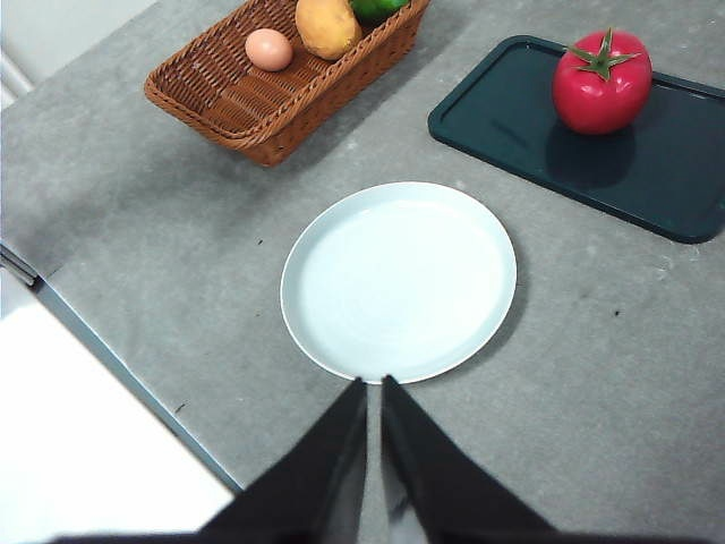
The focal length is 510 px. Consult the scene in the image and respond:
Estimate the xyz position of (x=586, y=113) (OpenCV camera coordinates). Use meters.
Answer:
(0.172, -0.126, 0.412)

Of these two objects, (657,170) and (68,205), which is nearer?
(657,170)

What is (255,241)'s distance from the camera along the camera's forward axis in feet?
1.55

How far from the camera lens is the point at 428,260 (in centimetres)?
41.4

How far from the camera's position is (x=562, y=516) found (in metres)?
0.30

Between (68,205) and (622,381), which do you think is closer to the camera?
(622,381)

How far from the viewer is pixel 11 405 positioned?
0.43 metres

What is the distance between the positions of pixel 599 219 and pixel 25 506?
1.603 ft

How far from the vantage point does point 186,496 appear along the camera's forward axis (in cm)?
35.7

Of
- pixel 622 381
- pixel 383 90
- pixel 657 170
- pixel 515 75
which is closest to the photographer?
pixel 622 381

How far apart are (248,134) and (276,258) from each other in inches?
4.51

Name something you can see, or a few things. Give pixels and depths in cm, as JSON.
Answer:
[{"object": "egg", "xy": [269, 48], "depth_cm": 56.2}, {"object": "potato", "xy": [326, 25], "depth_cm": 52.7}, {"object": "plate", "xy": [341, 243], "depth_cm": 44.2}, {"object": "tomato", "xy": [600, 79], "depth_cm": 39.7}, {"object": "dark tray", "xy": [634, 170], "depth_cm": 41.8}, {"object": "wicker basket", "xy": [244, 102], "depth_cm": 58.2}]

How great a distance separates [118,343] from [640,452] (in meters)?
0.40

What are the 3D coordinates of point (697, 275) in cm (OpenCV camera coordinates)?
(23.0, 0.4, 36.3)

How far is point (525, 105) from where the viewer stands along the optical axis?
0.49 m

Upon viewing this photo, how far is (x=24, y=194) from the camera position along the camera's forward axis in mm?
587

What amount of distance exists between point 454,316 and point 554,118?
0.22 metres

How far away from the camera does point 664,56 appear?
48.6cm
